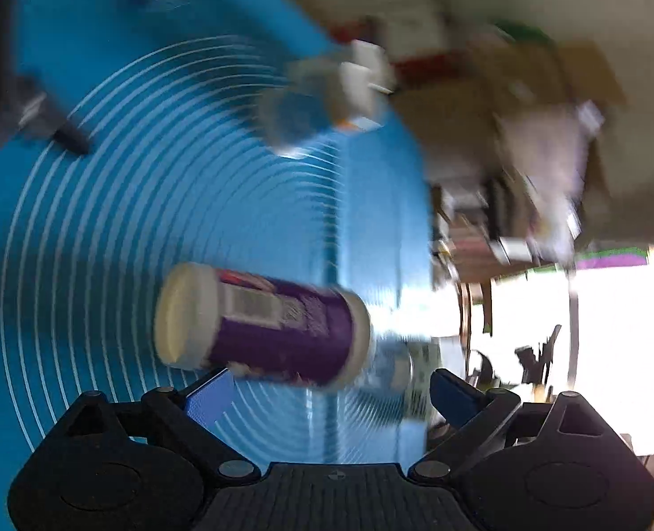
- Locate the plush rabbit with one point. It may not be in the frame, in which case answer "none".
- none
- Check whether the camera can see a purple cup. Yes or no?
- Yes.
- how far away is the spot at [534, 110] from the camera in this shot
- 23 in.
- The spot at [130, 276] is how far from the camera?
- 6 in.
